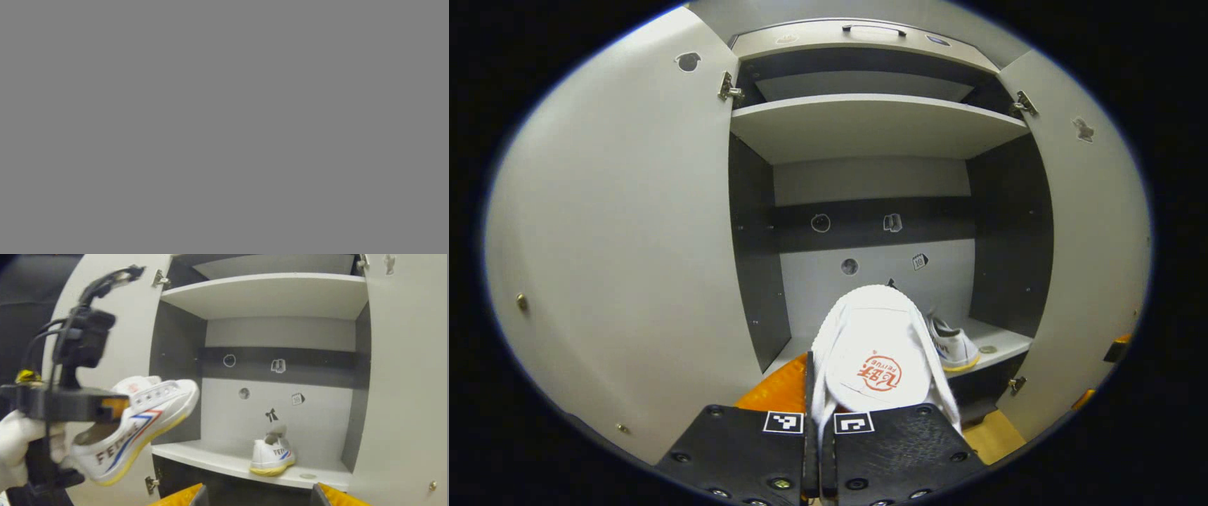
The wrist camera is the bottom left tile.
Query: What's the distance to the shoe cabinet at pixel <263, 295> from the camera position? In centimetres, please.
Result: The shoe cabinet at pixel <263, 295> sits about 45.2 centimetres away.
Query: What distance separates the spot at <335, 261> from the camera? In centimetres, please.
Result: I'd estimate 41.6 centimetres.
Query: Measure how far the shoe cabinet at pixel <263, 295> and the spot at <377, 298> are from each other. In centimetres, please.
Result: Looks like 27.4 centimetres.
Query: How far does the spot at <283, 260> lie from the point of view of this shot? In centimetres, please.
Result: Its depth is about 48.2 centimetres.
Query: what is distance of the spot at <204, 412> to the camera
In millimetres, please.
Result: Approximately 708 millimetres.
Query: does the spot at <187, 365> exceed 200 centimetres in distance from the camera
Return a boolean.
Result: False
